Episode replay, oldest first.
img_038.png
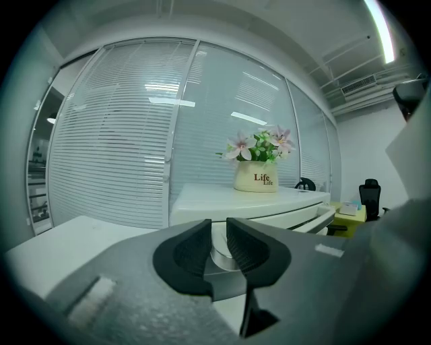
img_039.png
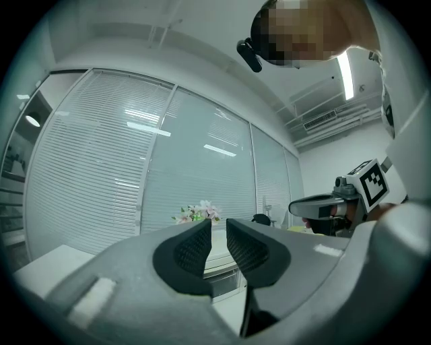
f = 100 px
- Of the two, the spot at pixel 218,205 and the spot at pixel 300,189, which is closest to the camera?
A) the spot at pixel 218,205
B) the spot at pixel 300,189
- A) the spot at pixel 218,205
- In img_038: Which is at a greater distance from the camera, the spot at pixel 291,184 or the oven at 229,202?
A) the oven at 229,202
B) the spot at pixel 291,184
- B) the spot at pixel 291,184
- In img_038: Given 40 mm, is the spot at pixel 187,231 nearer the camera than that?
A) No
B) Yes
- A) No
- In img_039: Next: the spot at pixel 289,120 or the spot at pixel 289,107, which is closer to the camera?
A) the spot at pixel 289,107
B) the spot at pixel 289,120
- A) the spot at pixel 289,107
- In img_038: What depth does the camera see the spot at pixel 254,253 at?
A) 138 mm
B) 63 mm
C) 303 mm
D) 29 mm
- B) 63 mm
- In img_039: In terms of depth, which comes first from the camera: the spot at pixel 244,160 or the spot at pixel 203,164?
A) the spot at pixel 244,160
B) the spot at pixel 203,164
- B) the spot at pixel 203,164
